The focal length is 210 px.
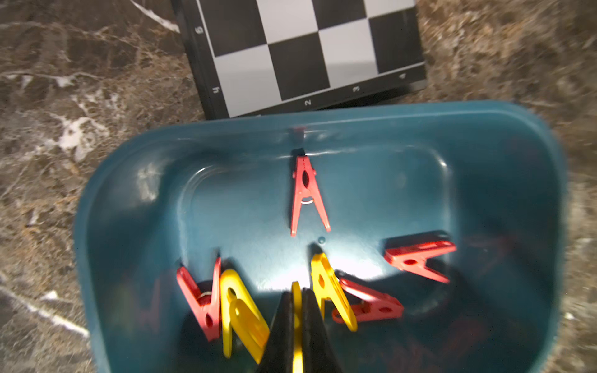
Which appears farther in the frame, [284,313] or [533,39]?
[533,39]

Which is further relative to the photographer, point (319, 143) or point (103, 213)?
point (319, 143)

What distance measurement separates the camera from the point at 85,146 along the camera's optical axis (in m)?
0.15

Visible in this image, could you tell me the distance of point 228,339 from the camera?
152 mm

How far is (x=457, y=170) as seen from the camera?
6.63 inches

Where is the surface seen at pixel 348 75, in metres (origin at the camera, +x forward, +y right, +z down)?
(0.131, 0.034, -0.062)

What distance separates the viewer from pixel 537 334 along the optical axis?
12.4 centimetres

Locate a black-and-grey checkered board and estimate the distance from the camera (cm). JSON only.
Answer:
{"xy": [307, 48], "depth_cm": 12.7}

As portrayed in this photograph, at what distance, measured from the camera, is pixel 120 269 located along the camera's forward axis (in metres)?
0.11

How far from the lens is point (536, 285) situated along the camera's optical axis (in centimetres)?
12.5

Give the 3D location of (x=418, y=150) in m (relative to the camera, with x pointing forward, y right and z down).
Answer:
(0.167, 0.100, -0.023)

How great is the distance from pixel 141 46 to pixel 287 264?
0.18 meters

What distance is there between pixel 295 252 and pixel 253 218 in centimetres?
4.2

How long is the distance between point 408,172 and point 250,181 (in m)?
0.12

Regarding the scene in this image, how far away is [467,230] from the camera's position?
16.9 cm

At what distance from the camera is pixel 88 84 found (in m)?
0.14

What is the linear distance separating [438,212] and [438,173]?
0.03m

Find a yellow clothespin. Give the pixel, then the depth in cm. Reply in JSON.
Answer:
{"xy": [297, 296], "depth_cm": 9.1}

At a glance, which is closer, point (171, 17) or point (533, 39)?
point (171, 17)
